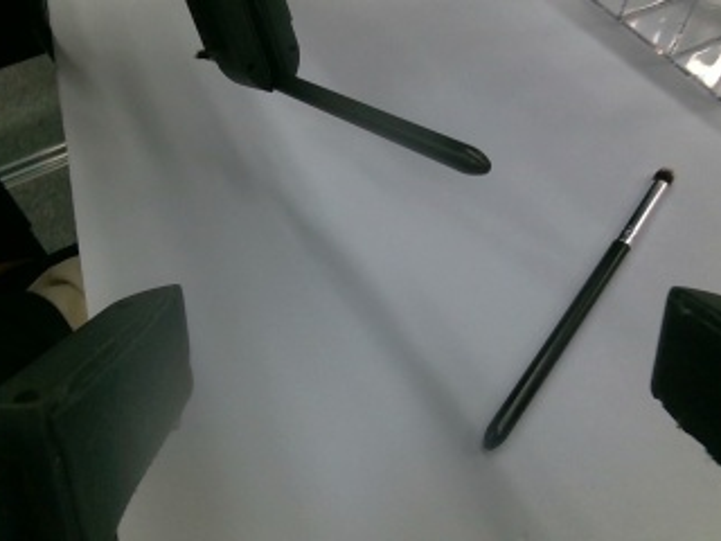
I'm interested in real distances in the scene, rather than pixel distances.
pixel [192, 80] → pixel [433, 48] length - 0.145 meters.
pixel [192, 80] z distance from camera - 0.295 meters.
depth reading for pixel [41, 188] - 1.216 meters.
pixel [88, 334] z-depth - 0.072 meters.
